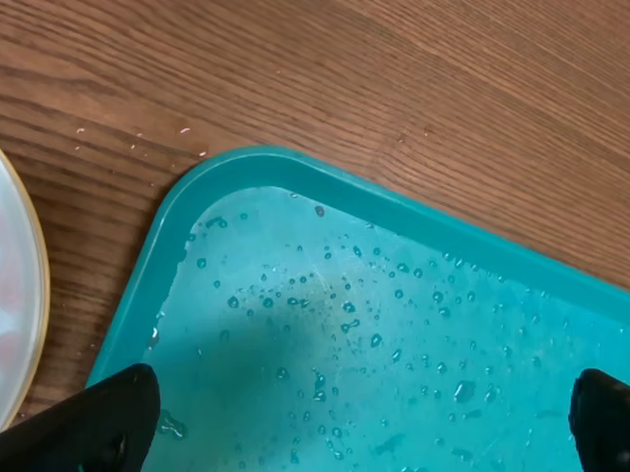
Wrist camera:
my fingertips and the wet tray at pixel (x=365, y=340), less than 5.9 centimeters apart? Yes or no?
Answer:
no
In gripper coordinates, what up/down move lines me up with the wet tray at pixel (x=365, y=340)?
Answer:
6.6 centimeters down
